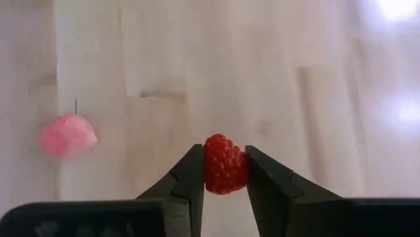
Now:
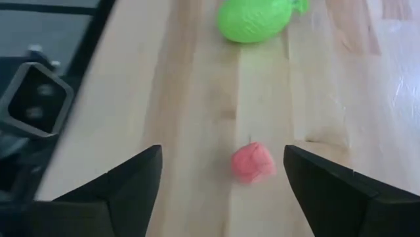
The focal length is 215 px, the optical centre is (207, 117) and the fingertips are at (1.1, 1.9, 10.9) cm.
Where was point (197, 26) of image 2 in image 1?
out of view
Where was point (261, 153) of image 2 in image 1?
[70, 125]
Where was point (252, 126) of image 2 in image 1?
[78, 88]
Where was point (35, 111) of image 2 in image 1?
out of view
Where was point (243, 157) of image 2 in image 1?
[50, 134]
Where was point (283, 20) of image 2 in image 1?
out of view
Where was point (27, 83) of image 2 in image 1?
out of view
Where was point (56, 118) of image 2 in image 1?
out of view
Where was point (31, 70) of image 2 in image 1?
out of view
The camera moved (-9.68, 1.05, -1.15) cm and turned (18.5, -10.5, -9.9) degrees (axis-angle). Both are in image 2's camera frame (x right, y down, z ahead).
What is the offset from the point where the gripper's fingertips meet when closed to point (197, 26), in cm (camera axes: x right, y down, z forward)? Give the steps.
Match in image 1: out of view, so can't triangulate
Depth by eye ≈ 22.1 cm
Right of the camera = (x − centre x) × depth / focal length = (197 − 207) × 22.1 / 215 = -1.0 cm
Down from the camera = (y − centre y) × depth / focal length = (26 − 117) × 22.1 / 215 = -9.4 cm
From the fingertips = (right, down, depth) − fingertips = (-1.0, -9.4, 22.1) − (1.1, 1.9, 10.9) = (-2.1, -11.3, 11.2) cm
Is that point where the fingertips would close? no
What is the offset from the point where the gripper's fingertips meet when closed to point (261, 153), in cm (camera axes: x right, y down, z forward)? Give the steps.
Match in image 1: (70, 125)
Lens distortion: small
With the camera's turn undone = (70, 125) rotated by (-18.5, 10.5, 9.9) degrees = (110, 173)
Parallax in x = 110 − 261 = -151 px
Pixels from centre = 110 − 207 = -97 px
Depth = (focal length × move right − pixels from centre × move ahead) / parallax = (215 × (-9.68) − (-97) × (-1.15)) / (-151) = (-2081.2 − 111.55) / (-151) = -2192.75 / (-151) = 14.5 cm
Right of the camera = (x − centre x) × depth / focal length = (261 − 207) × 14.5 / 215 = 3.6 cm
Down from the camera = (y − centre y) × depth / focal length = (153 − 117) × 14.5 / 215 = 2.4 cm
From the fingertips = (right, down, depth) − fingertips = (3.6, 2.4, 14.5) − (1.1, 1.9, 10.9) = (2.5, 0.5, 3.6) cm
Is that point where the fingertips would close? no
